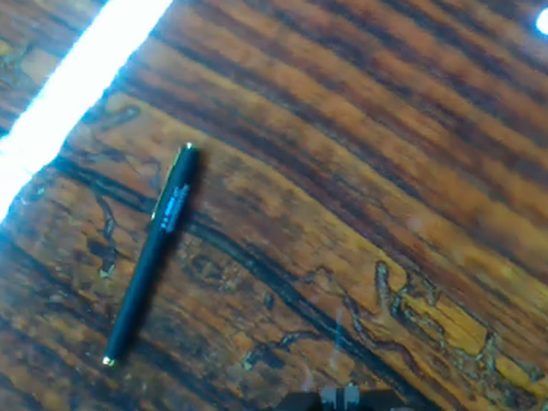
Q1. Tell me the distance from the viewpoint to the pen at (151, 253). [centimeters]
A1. The camera is 40.7 centimeters from the pen at (151, 253).

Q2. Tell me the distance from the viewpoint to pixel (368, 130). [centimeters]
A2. The camera is 38.9 centimeters from pixel (368, 130).

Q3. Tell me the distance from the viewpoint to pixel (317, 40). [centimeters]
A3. The camera is 39.4 centimeters from pixel (317, 40).

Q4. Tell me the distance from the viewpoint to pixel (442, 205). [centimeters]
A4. The camera is 38.3 centimeters from pixel (442, 205).

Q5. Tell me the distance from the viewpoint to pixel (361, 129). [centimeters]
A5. The camera is 39.0 centimeters from pixel (361, 129).

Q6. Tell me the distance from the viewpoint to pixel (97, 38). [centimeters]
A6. The camera is 41.6 centimeters from pixel (97, 38).

